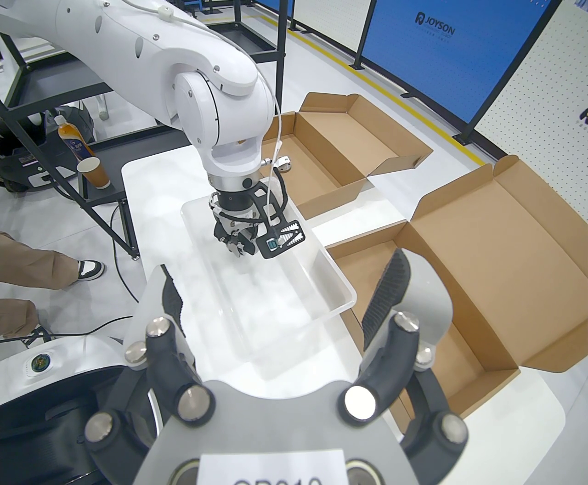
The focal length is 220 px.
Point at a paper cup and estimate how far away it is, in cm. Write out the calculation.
Pixel: (90, 167)
Edge pixels: (85, 158), (100, 189)
Size in pixels = sqrt((100 - 85)**2 + (189 - 158)**2) = 34 px
True size ~ 11.3 cm
Distance = focal length * true size / size in pixels = 220 * 11.3 / 34 = 73.1 cm
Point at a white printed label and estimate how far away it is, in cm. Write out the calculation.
Pixel: (301, 467)
Edge pixels: (199, 467), (345, 467)
Size in pixels = 345 - 199 = 146 px
True size ~ 3.2 cm
Distance = focal length * true size / size in pixels = 220 * 3.2 / 146 = 4.8 cm
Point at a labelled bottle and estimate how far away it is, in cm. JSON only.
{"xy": [68, 132], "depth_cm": 72.2}
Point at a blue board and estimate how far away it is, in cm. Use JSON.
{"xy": [452, 49], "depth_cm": 149.4}
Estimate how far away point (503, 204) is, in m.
0.423
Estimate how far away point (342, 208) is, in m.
0.539
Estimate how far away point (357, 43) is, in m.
2.041
